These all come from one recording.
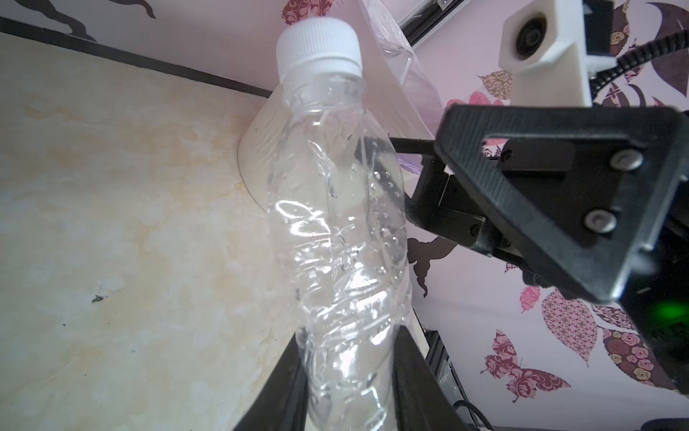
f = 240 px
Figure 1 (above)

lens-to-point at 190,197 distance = 13.4 in
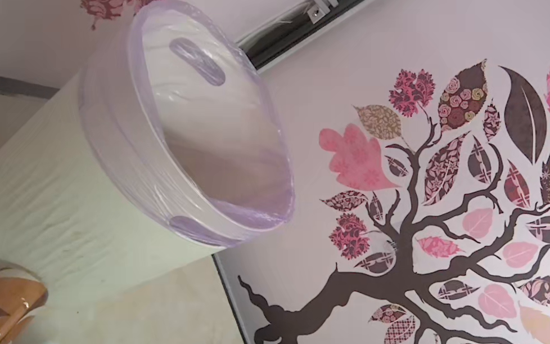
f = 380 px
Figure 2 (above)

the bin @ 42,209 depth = 16.5 in
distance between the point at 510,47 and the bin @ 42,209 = 27.8 in
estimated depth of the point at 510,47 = 23.8 in
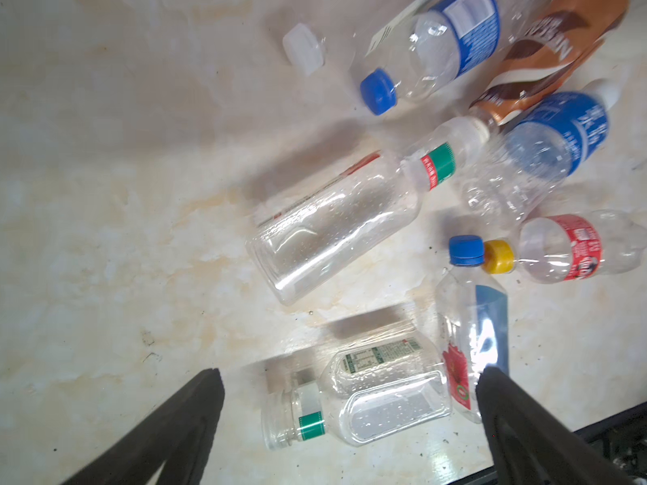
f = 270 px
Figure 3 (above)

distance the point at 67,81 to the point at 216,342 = 9.0 in
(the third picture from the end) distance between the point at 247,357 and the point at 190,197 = 8.6 in
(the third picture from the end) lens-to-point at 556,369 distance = 22.8 in
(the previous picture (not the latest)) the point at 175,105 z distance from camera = 23.0 in
